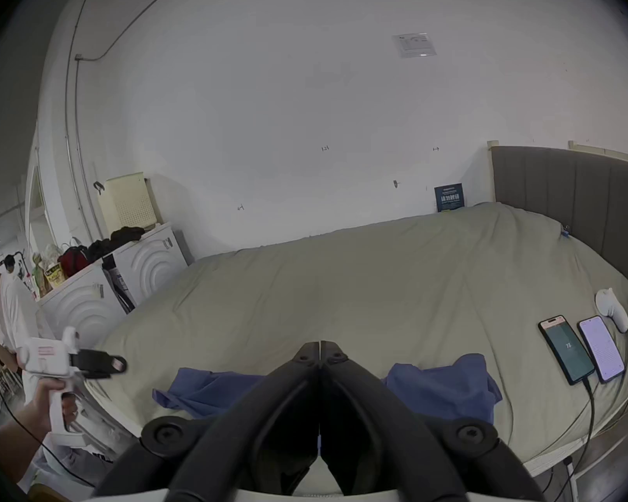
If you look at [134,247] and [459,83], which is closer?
[459,83]

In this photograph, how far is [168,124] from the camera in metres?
1.281

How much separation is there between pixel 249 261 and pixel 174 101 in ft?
4.516

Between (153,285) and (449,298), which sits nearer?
(449,298)

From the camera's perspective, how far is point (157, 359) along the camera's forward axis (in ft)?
1.742

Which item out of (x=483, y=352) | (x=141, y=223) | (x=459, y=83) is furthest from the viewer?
(x=141, y=223)

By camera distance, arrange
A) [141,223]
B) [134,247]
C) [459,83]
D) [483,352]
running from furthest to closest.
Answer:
1. [141,223]
2. [134,247]
3. [459,83]
4. [483,352]

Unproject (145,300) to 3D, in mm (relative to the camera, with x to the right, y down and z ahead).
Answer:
(-966, 284, 1011)

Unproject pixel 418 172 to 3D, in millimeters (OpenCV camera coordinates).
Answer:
(584, -443, 1105)

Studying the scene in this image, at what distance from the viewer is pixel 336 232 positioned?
1.211m

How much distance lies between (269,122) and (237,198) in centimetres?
53.7

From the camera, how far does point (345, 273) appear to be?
0.746 meters

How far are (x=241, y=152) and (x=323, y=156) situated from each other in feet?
1.743

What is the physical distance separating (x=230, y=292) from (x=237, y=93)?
1208 mm

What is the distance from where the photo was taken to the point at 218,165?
1340 millimetres

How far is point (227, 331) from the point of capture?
1.982 feet

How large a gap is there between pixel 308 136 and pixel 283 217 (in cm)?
52.6

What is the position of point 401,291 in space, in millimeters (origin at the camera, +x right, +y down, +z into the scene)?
(234, 109, 557)

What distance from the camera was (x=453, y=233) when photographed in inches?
29.81

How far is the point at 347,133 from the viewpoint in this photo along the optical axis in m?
1.110

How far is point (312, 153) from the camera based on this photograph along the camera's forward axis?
1195 millimetres

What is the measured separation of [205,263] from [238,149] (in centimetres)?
77.7

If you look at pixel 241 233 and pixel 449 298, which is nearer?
pixel 449 298
